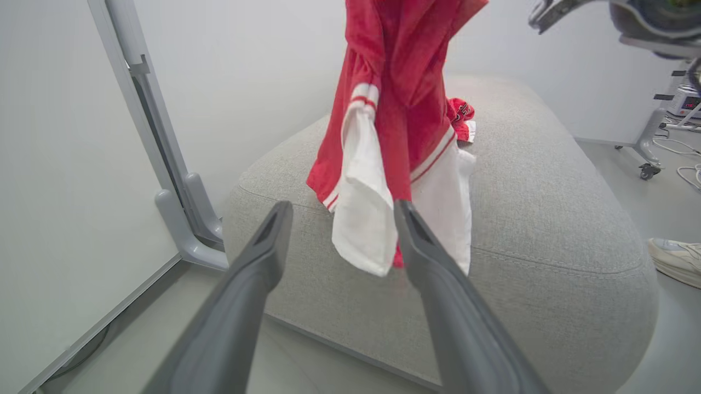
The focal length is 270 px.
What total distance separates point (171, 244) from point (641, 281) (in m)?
0.784

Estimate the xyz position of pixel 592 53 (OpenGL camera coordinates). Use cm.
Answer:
(85.9, 48.1, -91.0)

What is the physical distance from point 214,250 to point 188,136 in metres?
0.279

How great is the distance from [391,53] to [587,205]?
28.3 centimetres

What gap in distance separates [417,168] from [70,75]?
0.538m

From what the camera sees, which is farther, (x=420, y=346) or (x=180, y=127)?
(x=180, y=127)

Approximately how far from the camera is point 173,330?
54.3cm

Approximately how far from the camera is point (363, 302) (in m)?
0.328

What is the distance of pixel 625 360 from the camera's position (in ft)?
0.786

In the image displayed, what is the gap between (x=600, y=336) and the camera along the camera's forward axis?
23.4 centimetres

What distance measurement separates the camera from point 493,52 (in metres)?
1.062

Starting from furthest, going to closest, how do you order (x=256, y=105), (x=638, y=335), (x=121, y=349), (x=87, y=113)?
(x=256, y=105) → (x=121, y=349) → (x=87, y=113) → (x=638, y=335)

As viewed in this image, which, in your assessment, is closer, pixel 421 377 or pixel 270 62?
pixel 421 377

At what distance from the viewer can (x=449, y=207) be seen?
247 mm

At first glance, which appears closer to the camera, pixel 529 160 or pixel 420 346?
pixel 420 346

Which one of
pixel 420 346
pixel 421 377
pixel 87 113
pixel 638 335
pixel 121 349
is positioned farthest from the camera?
pixel 121 349

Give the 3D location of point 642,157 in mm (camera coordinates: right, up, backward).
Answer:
(1225, 129, -1068)

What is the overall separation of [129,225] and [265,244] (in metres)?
0.594

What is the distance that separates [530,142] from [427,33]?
33.5 centimetres

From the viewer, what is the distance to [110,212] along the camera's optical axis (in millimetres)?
475

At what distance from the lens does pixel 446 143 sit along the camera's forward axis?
0.747 feet

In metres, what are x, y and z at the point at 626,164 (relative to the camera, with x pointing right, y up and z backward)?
(1.087, 0.093, -1.011)

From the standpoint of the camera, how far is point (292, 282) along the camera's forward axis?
370 mm
